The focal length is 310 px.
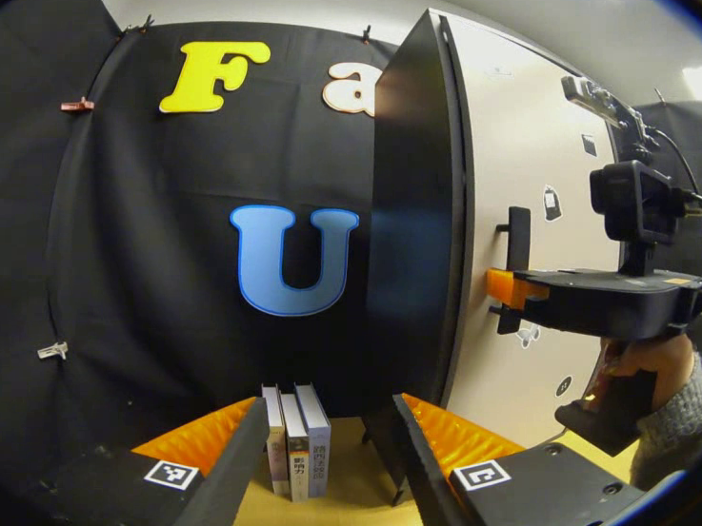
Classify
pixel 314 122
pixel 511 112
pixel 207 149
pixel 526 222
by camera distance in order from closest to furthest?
pixel 526 222, pixel 511 112, pixel 207 149, pixel 314 122

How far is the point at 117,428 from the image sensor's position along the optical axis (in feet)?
1.88

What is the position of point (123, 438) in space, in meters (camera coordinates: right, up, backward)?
(-0.674, -0.622, -0.577)

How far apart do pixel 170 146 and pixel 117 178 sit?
168 millimetres

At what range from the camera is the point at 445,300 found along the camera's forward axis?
0.32 meters

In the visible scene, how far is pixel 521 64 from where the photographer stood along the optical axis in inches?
12.60

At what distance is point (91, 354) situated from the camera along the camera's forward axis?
0.56 meters

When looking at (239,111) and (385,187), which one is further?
(239,111)

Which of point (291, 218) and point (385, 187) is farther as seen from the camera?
point (291, 218)

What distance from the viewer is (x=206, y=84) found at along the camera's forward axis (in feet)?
2.05

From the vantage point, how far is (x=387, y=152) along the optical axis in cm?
54.3

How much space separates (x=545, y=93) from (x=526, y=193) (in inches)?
8.50

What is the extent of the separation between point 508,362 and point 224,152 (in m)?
0.76

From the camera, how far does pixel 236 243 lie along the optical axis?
0.69 meters

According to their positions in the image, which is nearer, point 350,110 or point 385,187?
point 385,187

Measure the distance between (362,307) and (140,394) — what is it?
681 millimetres

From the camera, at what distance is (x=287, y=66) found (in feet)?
2.30

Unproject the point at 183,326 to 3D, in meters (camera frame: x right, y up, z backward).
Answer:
(-0.407, -0.181, -0.651)

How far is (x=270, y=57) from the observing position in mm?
681

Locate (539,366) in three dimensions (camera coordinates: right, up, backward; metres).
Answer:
(0.285, -0.176, -0.369)

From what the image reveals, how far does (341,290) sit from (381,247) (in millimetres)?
254

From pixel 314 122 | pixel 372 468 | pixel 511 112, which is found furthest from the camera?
pixel 314 122

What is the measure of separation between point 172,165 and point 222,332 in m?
0.49
